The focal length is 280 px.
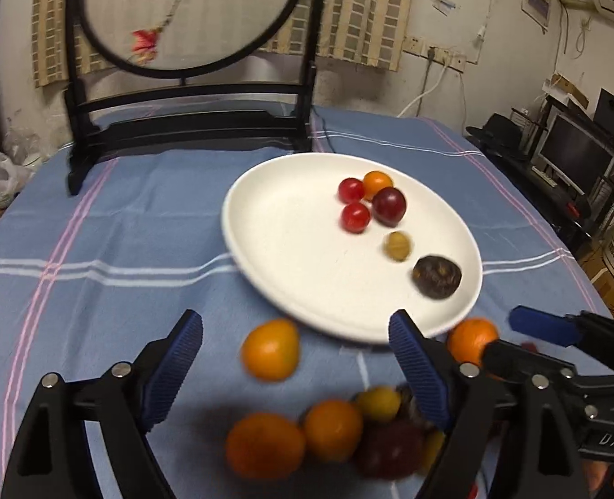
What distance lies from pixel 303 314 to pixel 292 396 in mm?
57

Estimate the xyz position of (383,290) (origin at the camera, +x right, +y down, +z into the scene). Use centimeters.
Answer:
(6.6, 3.5, 22.9)

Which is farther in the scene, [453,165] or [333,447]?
[453,165]

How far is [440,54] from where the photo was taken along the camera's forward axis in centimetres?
86.5

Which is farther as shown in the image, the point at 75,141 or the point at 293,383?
the point at 75,141

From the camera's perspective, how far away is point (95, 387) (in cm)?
5.7

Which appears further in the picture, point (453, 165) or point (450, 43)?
point (450, 43)

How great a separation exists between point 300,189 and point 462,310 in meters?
0.211

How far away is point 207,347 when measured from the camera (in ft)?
0.566

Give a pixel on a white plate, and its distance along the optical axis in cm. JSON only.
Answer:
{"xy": [281, 261], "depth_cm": 23.3}

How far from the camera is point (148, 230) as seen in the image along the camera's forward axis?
24.3 centimetres

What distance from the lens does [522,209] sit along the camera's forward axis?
37.9 centimetres

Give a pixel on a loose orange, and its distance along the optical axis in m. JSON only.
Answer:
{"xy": [271, 348], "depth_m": 0.154}

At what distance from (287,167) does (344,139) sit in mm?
199

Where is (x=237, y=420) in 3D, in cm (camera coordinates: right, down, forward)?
(-4.2, 10.6, 14.3)

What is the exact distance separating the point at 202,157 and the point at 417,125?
0.519 meters

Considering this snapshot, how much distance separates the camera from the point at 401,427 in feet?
0.410

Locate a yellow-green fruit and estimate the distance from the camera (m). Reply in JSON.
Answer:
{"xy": [398, 245], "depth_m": 0.246}

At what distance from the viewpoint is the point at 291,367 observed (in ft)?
0.520

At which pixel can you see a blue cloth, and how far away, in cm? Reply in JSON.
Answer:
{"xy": [120, 234], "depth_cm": 23.1}

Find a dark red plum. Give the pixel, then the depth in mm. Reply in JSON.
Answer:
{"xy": [389, 206], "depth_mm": 273}

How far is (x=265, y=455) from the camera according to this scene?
0.108 m
